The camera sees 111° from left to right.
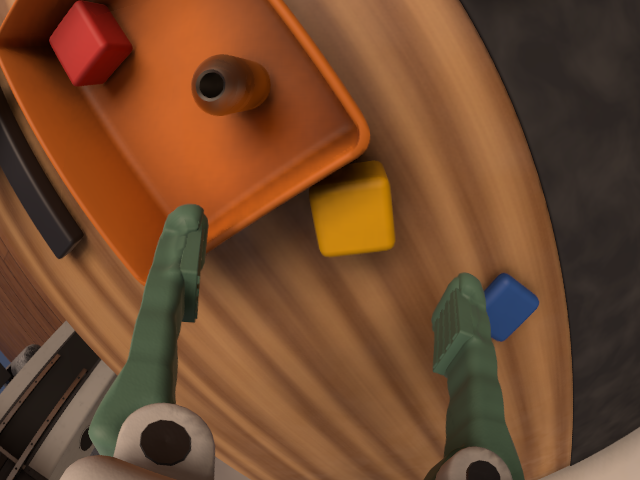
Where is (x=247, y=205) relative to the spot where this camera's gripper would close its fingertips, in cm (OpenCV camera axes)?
(-4.1, -2.9, 3.0)

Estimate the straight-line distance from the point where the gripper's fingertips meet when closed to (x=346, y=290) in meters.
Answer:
0.087

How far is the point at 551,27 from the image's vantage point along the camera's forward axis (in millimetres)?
128

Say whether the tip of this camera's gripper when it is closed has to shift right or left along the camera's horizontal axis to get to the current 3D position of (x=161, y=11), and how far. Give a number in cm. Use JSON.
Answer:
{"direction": "left", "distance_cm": 9.6}

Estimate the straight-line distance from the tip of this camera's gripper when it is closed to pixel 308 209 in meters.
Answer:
0.069

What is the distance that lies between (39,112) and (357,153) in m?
0.176

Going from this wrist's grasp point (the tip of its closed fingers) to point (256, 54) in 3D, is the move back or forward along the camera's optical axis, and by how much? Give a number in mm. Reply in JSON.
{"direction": "forward", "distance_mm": 20}

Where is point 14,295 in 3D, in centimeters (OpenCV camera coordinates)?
(-186.1, 33.8, 139.0)

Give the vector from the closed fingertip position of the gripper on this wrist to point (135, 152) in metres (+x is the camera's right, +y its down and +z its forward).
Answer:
(-0.122, -0.068, 0.050)

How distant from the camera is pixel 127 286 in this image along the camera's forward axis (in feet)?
0.786

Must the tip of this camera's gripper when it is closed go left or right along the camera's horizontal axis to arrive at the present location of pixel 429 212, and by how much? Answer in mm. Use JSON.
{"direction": "right", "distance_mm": 61}

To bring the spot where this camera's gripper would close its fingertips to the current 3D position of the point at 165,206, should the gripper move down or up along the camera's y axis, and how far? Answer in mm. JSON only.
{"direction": "up", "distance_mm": 34}

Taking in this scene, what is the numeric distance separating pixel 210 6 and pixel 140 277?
15.3 centimetres

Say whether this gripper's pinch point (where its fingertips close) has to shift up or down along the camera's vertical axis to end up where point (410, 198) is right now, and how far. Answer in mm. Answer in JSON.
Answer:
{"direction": "up", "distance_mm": 36}

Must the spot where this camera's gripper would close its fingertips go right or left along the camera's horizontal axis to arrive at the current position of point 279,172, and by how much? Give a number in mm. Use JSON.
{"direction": "left", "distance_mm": 26}

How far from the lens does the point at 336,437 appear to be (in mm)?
302

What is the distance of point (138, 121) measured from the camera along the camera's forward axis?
0.176 m

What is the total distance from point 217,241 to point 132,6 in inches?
6.22

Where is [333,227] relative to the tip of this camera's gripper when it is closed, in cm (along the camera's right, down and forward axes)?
(0.3, -1.8, 1.9)

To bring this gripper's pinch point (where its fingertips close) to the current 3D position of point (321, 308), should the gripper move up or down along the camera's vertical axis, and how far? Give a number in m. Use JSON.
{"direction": "down", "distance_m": 0.036}
